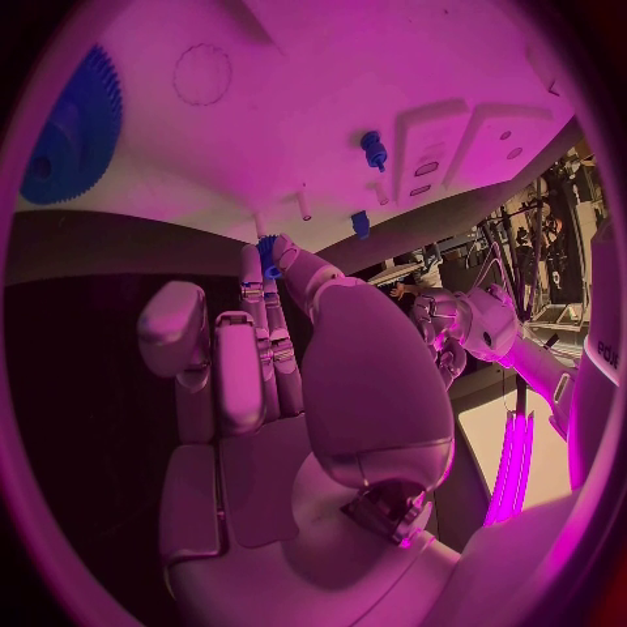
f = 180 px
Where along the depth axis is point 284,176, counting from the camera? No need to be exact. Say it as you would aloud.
Four inches
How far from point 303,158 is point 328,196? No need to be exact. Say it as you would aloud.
Two inches
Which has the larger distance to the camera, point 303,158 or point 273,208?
Point 273,208
